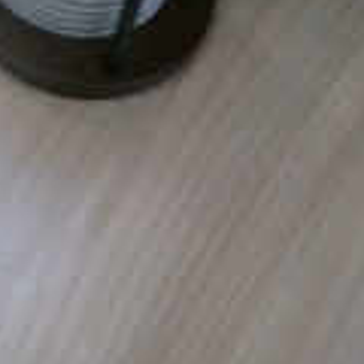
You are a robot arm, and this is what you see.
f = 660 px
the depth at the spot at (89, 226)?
Maybe 23.8 cm.
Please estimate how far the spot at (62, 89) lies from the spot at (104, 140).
About 2.6 cm, straight-line.
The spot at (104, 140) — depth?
It's roughly 25.4 cm from the lens.
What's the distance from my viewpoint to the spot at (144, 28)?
Maybe 26.6 cm.
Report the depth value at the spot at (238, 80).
About 28.2 cm.
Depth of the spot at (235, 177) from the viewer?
Approximately 26.2 cm.
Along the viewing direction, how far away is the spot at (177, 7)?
The depth is 27.6 cm.
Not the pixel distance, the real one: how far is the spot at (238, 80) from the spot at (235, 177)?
The distance is about 4.5 cm.
